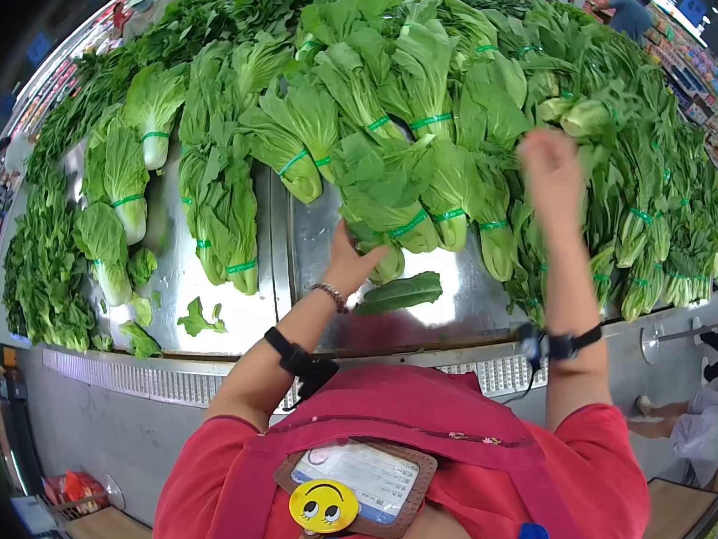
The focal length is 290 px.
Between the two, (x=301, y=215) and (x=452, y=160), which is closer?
(x=452, y=160)

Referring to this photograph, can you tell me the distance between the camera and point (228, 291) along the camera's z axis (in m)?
0.547

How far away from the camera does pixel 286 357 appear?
1.157 feet

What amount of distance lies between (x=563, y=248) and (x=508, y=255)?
8.17 inches

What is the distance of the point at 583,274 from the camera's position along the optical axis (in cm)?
25.5

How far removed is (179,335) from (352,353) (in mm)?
412

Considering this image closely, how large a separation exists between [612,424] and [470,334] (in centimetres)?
36.7

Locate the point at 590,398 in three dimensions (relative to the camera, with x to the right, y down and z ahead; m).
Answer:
(0.287, 0.161, 0.243)

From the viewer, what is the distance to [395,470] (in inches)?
6.24

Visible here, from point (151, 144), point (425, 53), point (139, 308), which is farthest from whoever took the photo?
point (139, 308)

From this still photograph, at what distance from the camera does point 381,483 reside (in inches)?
5.93

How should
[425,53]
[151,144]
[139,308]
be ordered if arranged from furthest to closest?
[139,308]
[151,144]
[425,53]

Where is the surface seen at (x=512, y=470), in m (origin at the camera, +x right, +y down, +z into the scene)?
(0.112, 0.151, 0.153)

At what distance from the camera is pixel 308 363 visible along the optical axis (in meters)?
0.368

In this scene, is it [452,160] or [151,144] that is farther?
[151,144]

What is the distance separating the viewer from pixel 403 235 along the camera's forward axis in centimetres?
44.1

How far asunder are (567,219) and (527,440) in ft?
0.760

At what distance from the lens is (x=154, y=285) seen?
0.571 m

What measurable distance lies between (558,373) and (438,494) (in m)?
0.250

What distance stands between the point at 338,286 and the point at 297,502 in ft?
0.946

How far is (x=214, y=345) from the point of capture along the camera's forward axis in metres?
0.549

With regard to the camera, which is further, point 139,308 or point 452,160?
point 139,308

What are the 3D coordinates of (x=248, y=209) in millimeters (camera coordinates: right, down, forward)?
(-189, -102, 454)
